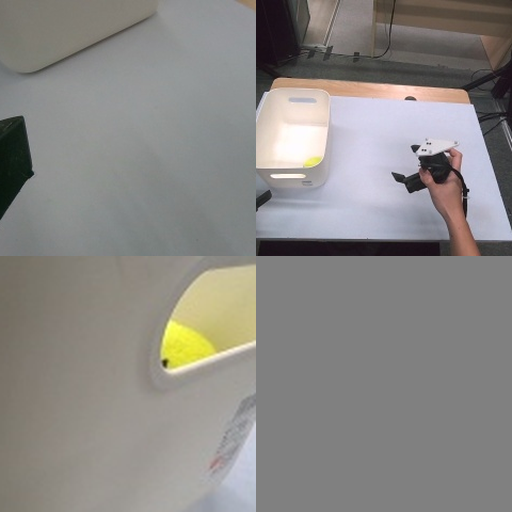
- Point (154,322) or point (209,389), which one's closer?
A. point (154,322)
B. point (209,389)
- A
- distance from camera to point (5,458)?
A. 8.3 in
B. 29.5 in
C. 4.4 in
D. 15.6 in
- C
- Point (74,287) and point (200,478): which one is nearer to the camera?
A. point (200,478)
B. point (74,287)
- B
